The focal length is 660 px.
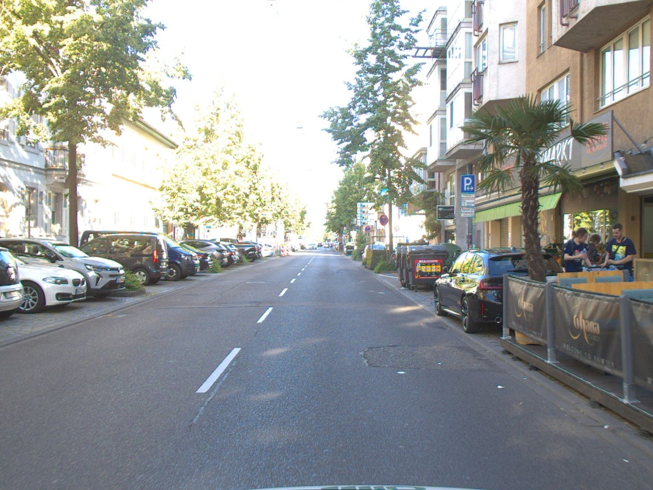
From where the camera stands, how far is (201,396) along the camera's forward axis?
6800 mm

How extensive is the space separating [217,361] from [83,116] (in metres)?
12.1

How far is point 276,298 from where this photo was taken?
1820 cm

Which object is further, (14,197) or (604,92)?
(14,197)

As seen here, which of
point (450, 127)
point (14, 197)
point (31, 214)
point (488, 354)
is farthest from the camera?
point (450, 127)

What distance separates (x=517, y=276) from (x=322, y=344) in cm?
313

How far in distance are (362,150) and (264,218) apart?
1584 inches

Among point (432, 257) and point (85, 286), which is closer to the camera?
point (85, 286)

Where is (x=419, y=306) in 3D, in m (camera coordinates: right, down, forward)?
(2.40, 1.53, 17.03)

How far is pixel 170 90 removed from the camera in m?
21.4

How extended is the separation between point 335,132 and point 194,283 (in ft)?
41.3

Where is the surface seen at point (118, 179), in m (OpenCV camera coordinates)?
(-12.36, -3.70, 39.43)

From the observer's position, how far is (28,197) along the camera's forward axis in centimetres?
2789

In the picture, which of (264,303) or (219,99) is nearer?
(264,303)

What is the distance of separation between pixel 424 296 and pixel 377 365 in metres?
11.1

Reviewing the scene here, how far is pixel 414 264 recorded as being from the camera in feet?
69.8

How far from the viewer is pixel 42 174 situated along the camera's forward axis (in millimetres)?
28655

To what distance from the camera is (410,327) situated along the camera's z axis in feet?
41.9

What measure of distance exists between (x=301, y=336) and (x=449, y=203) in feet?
100

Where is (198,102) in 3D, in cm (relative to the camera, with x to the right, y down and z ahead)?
(-887, -936, 4563)

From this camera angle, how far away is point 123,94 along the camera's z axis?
21872 mm

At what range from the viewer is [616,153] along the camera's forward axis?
14043 mm

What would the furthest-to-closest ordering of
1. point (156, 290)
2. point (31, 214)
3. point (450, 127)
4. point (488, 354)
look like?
point (450, 127) → point (31, 214) → point (156, 290) → point (488, 354)
